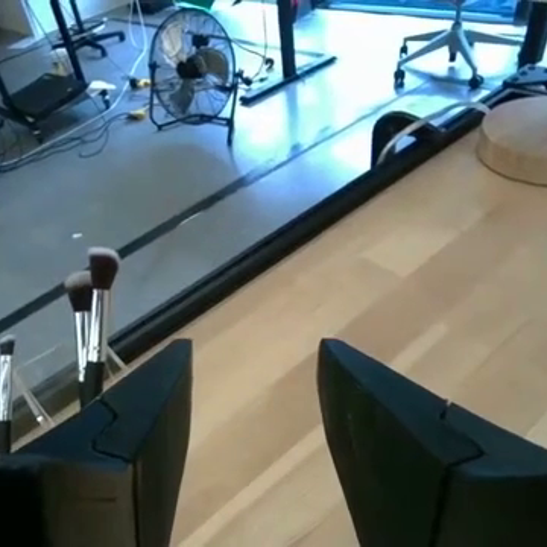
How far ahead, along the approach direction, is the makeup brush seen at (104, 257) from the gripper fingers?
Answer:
7.7 inches
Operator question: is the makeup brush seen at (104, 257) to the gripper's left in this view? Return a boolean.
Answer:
true
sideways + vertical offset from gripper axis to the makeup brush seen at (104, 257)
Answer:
2.9 inches to the left and 1.5 inches down
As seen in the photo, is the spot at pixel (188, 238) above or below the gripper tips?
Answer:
above
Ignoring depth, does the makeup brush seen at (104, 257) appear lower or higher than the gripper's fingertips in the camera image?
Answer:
higher
